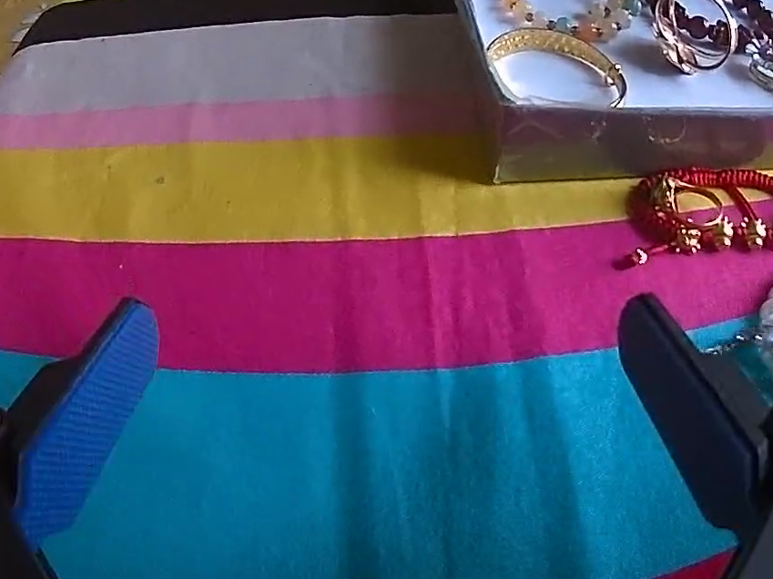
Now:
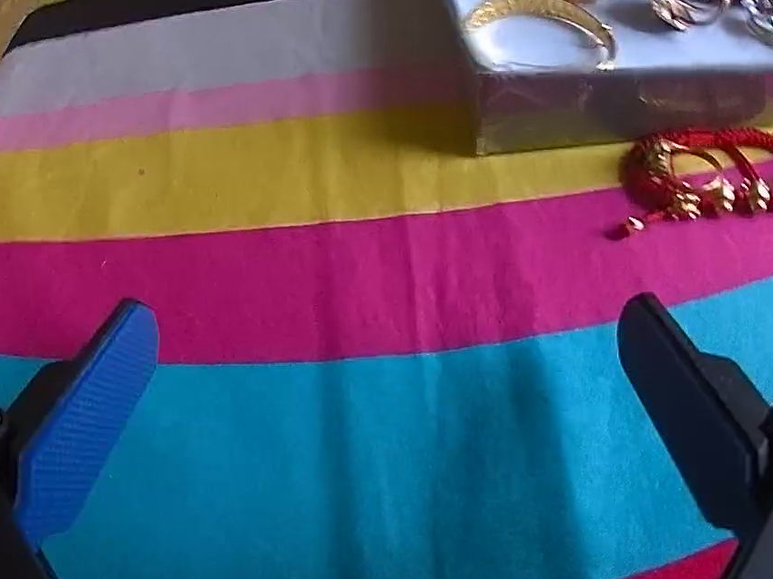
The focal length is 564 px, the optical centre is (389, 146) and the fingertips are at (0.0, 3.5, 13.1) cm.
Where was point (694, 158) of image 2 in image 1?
[697, 196]
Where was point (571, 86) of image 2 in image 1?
[585, 121]
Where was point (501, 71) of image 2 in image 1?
[522, 104]
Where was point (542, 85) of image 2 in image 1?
[559, 119]
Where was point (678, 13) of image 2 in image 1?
[685, 56]
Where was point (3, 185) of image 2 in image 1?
[14, 182]
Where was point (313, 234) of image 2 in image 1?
[333, 250]
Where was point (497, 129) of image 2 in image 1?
[516, 159]
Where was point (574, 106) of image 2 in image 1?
[587, 141]
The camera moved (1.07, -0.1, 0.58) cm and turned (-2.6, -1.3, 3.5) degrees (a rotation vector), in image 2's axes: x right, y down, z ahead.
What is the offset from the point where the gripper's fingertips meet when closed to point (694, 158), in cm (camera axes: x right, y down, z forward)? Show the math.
In image 1: (697, 196)
Lens distortion: too large to triangulate
Depth ≈ 16.9 cm
Right of the camera ≈ 10.2 cm
Down from the camera ≈ 0.4 cm
From the fingertips = (right, down, depth) - fingertips = (10.2, 0.4, 16.9) - (0.0, 3.5, 13.1) = (10.2, -3.1, 3.8) cm
Between the fingers? no
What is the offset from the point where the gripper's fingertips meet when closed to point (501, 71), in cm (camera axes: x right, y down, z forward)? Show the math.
In image 1: (522, 104)
Lens distortion: small
Without the rotation = (522, 104) rotated by (2.6, 1.3, -3.5) degrees = (533, 69)
Shift in x = 533 - 501 = 32 px
Pixels from centre = 533 - 389 = 144 px
Depth = (focal length * move right - pixels from centre * move ahead) / shift = (564 * 1.07 - 144 * 0.58) / 32 = (603.48 - 83.52) / 32 = 519.96 / 32 = 16.2 cm
Right of the camera = (x - centre x) * depth / focal length = (501 - 389) * 16.2 / 564 = 3.2 cm
Down from the camera = (y - centre y) * depth / focal length = (71 - 146) * 16.2 / 564 = -2.2 cm
From the fingertips = (right, down, depth) - fingertips = (3.2, -2.2, 16.2) - (0.0, 3.5, 13.1) = (3.2, -5.7, 3.1) cm
Between the fingers? no
